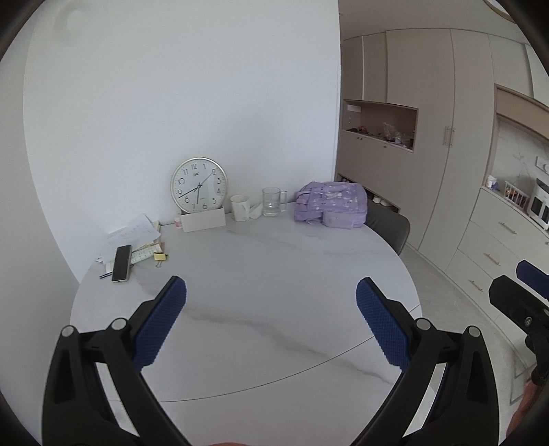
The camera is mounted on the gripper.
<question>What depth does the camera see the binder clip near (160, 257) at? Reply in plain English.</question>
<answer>The depth of the binder clip near (160, 257) is 69.6 centimetres.</answer>
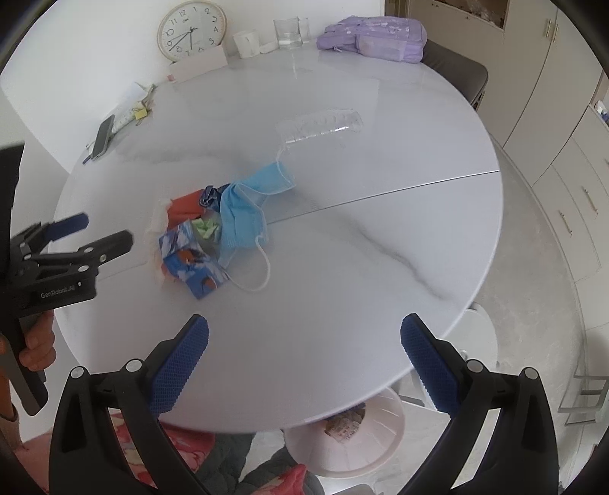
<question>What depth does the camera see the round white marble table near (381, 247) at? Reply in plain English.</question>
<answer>The depth of the round white marble table near (381, 247) is 27.6 centimetres.</answer>
